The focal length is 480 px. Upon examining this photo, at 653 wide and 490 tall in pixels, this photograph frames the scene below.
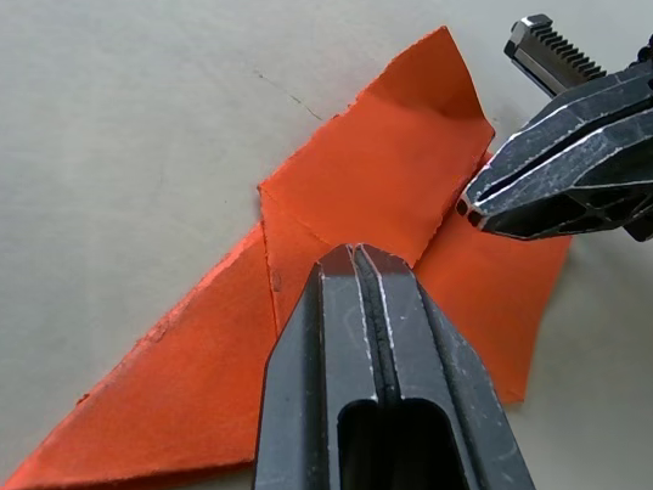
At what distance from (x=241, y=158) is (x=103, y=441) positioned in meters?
0.078

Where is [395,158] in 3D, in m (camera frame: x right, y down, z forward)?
(0.021, -0.026, 0.146)

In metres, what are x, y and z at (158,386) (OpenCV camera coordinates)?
(-0.033, 0.027, 0.093)

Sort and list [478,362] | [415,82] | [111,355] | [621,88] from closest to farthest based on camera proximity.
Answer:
[478,362] < [111,355] < [621,88] < [415,82]

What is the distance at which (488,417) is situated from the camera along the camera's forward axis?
0.198 ft

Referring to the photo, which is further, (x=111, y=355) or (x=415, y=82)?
(x=415, y=82)

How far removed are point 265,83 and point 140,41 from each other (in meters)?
0.039

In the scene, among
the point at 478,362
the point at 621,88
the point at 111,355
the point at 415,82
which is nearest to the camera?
the point at 478,362

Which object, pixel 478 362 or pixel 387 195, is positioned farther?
pixel 387 195

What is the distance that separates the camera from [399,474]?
2.49 inches

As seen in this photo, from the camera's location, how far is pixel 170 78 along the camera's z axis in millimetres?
138

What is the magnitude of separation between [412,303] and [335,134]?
3.40 inches

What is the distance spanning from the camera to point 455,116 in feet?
0.549

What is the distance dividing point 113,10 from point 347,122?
0.079 meters

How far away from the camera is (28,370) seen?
88 millimetres

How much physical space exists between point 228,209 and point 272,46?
0.073 m

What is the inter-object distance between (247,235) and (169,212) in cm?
2.0

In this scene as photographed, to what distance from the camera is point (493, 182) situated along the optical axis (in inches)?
4.25

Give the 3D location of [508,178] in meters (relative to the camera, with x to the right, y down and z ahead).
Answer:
(0.041, -0.015, 0.108)

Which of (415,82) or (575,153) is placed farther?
(415,82)

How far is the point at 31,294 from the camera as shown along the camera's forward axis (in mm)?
95

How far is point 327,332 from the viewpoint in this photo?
6.5cm

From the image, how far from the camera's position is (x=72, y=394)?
88mm
